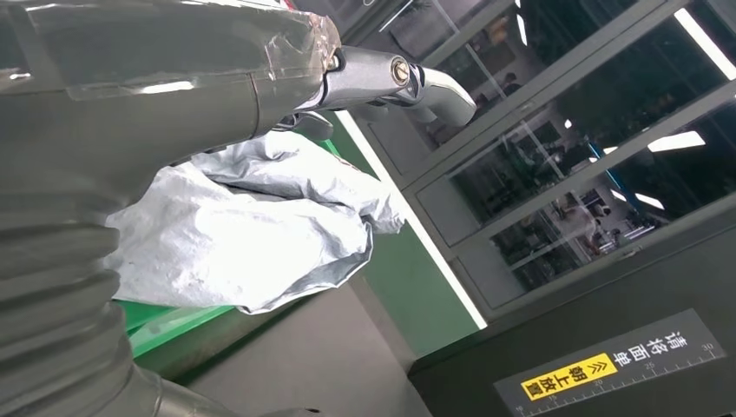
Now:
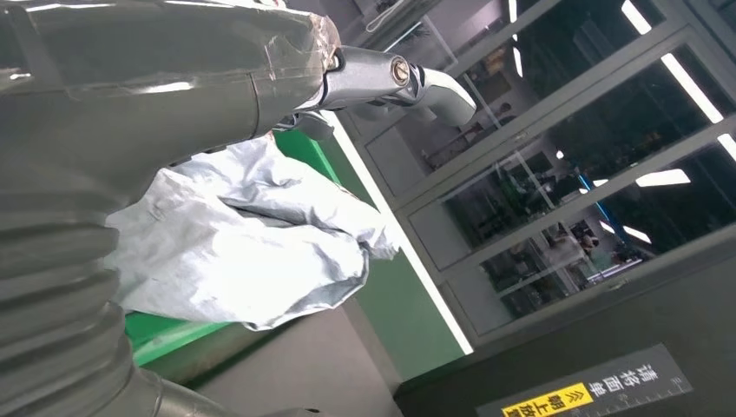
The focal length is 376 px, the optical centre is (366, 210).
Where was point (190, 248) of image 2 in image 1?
[169, 227]
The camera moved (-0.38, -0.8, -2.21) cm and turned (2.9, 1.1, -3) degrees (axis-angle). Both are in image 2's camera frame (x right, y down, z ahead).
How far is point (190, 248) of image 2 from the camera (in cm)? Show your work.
Match in image 1: (169, 227)
Lens distortion: small
Without the rotation = (169, 227) rotated by (-2.9, -1.1, 3) degrees = (158, 236)
Parallax in x = 158 - 190 = -32 px
Pixels from centre = 158 - 366 = -208 px
Depth = (focal length · move right - pixels from centre · move ahead) / parallax = (376 · (-0.38) - (-208) · (-2.21)) / (-32) = (-142.88 - 459.68) / (-32) = -602.56 / (-32) = 18.8 cm
